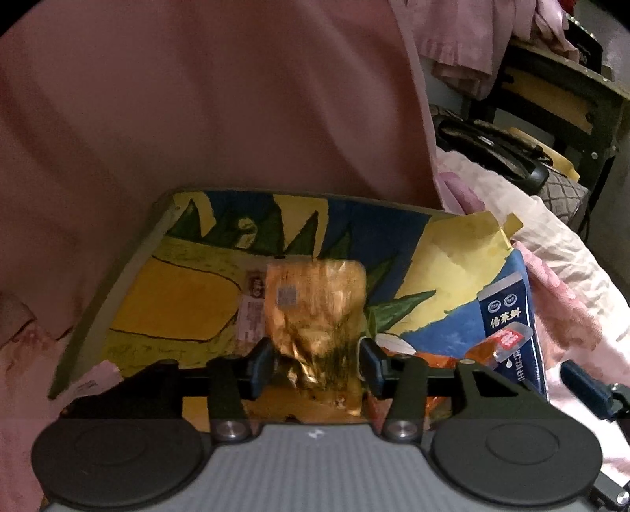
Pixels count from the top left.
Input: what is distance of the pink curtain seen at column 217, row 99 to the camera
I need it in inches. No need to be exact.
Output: 9 in
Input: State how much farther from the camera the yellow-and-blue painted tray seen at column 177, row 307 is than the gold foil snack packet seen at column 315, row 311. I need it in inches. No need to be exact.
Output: 3 in
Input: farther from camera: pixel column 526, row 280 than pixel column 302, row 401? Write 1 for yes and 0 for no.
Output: 1
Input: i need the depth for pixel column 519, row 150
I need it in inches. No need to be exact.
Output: 13 in
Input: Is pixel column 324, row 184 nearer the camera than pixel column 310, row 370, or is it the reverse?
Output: pixel column 310, row 370
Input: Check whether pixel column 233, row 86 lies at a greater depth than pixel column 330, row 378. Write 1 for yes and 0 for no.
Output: 1
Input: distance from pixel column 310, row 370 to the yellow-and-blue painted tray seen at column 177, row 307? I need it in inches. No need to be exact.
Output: 6 in
